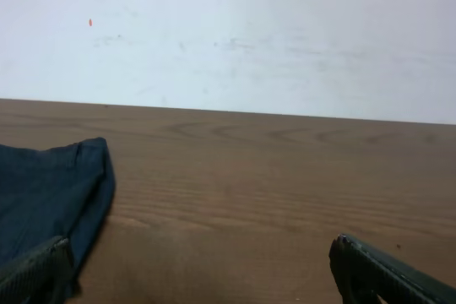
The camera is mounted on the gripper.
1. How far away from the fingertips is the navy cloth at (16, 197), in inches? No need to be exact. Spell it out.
Eleven inches.
